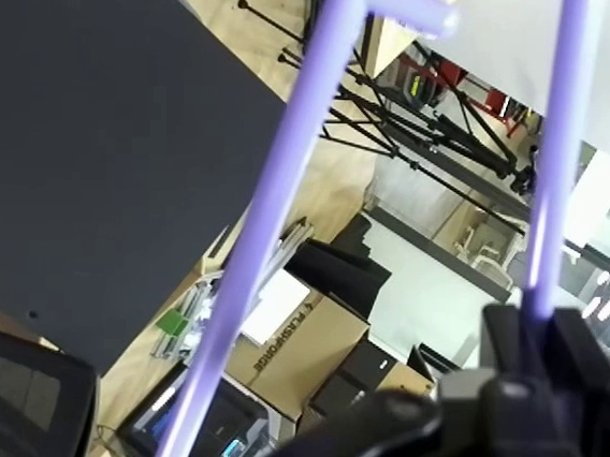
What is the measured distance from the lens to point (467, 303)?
16.032ft

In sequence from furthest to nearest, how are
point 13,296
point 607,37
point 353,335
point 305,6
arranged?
point 353,335 → point 305,6 → point 607,37 → point 13,296

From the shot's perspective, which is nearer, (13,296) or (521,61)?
(13,296)

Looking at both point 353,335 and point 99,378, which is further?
point 353,335

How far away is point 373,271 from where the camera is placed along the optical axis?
445.5cm

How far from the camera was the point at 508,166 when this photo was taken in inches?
107.80

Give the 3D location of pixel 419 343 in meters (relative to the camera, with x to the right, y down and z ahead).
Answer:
(0.715, 0.720, 4.830)

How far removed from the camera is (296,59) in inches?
130.27

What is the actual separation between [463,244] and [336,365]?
4.280ft

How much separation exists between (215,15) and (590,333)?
2.59 meters

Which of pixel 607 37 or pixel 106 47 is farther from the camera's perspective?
pixel 607 37

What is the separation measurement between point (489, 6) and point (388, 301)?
9.213 ft

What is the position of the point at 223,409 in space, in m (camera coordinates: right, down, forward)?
(-0.412, 0.938, 4.101)

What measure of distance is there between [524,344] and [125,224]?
3.008 ft

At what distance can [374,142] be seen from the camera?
375.2 cm

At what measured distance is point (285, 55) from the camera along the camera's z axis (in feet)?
10.45

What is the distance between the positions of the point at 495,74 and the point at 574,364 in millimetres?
2521

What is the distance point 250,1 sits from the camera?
2747 mm

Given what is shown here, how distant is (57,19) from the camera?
3.295 ft

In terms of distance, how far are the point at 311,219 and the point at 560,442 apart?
4.46 m

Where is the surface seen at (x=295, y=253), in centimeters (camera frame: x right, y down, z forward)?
(-4.4, 14.4, 445.3)

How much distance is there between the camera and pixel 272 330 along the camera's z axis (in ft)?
14.02

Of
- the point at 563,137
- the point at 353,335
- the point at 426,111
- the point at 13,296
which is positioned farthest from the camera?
the point at 353,335
